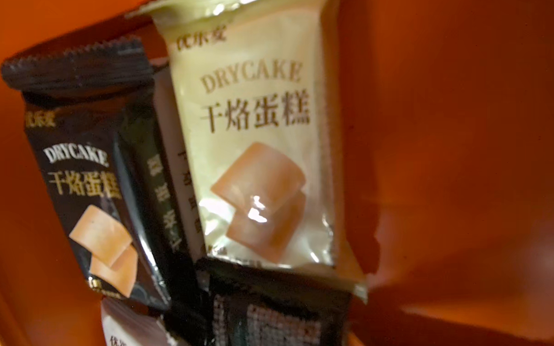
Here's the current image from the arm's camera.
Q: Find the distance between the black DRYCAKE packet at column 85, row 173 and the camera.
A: about 0.086 m
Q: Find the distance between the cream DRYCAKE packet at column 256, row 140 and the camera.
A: about 0.079 m
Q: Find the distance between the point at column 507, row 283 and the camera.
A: about 0.080 m
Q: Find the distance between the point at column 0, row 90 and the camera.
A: about 0.091 m
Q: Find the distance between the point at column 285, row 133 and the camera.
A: about 0.076 m
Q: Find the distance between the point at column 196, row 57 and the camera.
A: about 0.078 m
